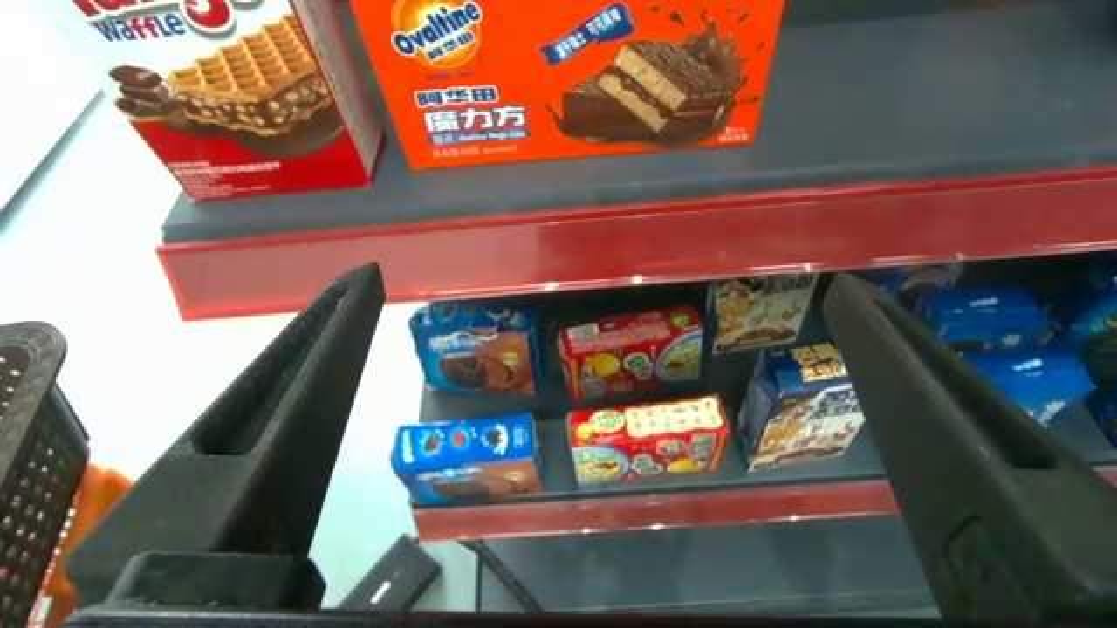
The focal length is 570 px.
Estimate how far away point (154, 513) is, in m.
0.071
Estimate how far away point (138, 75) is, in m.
0.220
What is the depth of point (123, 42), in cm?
21.0
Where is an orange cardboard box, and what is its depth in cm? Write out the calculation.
Pixel: (520, 81)
Edges: (381, 84), (765, 84)
Span in pixels = 765 - 381 = 384 px
Physical span: about 16.3 cm
Depth = focal length * physical span / span in pixels = 570 * 16.3 / 384 = 24.2 cm
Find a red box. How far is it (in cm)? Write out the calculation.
Pixel: (634, 351)
Edges: (562, 364), (702, 342)
Span in pixels = sqrt((702 - 562)^2 + (364 - 342)^2) = 142 px
Physical span: about 14.5 cm
Depth = focal length * physical span / span in pixels = 570 * 14.5 / 142 = 58.2 cm
